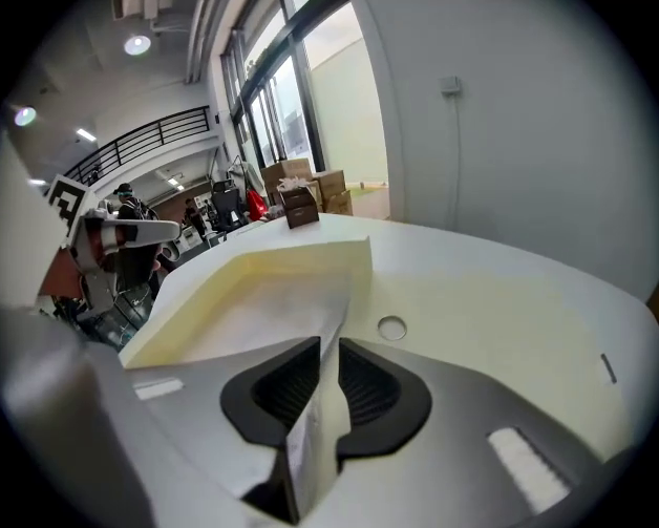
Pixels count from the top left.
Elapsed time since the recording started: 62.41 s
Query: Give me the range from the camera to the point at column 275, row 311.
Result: 20 cm
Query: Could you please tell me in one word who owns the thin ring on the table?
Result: Unknown
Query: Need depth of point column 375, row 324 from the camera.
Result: 16 cm
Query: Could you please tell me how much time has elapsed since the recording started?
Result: 62.41 s have elapsed since the recording started.
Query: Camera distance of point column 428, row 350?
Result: 12 cm
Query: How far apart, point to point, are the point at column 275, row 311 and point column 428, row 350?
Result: 18 cm
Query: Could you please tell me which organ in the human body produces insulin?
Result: Insulin is produced by the pancreas.
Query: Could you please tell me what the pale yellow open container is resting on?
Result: The pale yellow open container is on the white table.
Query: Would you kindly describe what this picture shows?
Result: A gripper with black fingertips is holding the edge of a pale yellow open container on a white table, in a bright room with tall windows, cardboard boxes and people in the background.
